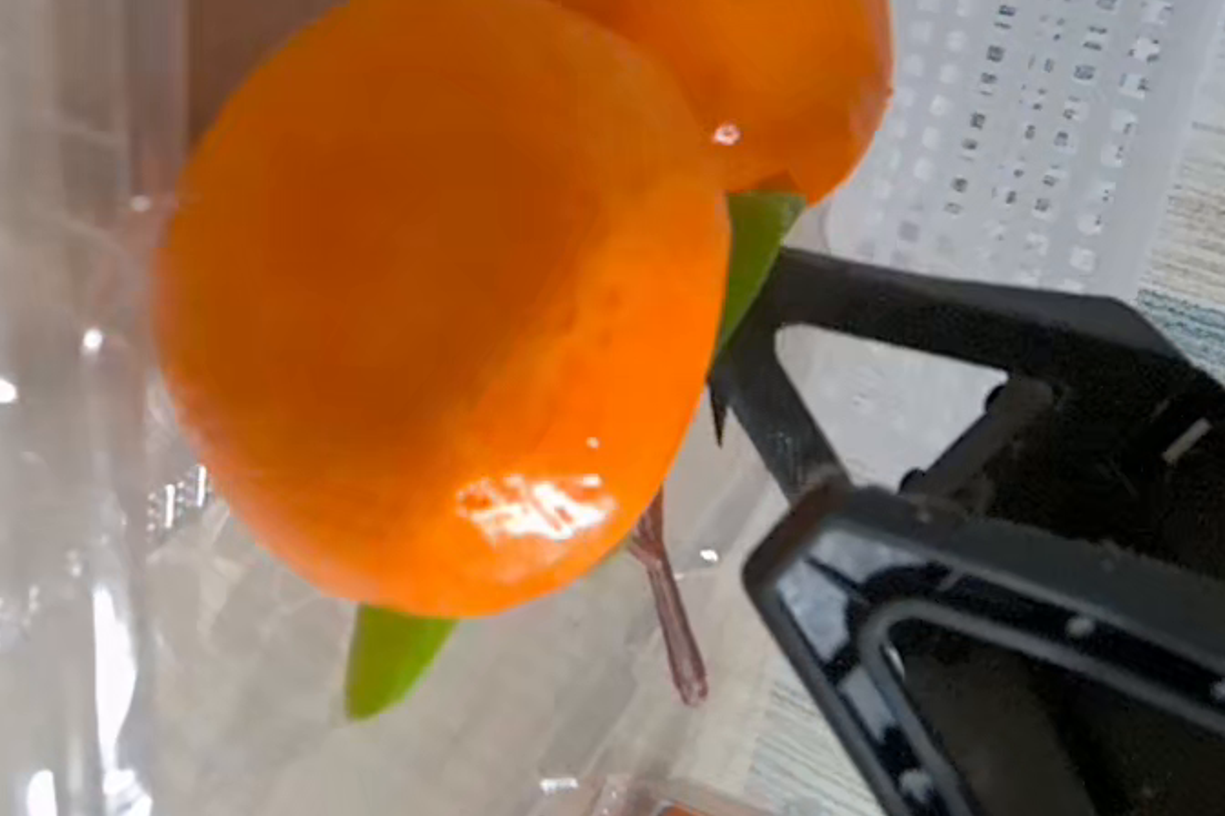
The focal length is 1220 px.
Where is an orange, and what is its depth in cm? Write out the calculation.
Pixel: (438, 272)
Opposite edges: (170, 222), (705, 368)
Span in pixels = √((705 − 170)² + (368 − 222)²) = 555 px
Real span ≈ 5.4 cm
Depth = focal length × real span ÷ span in pixels = 1220 × 5.4 ÷ 555 = 11.9 cm
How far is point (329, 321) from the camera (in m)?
0.11
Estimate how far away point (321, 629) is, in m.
0.21
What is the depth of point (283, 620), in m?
0.20
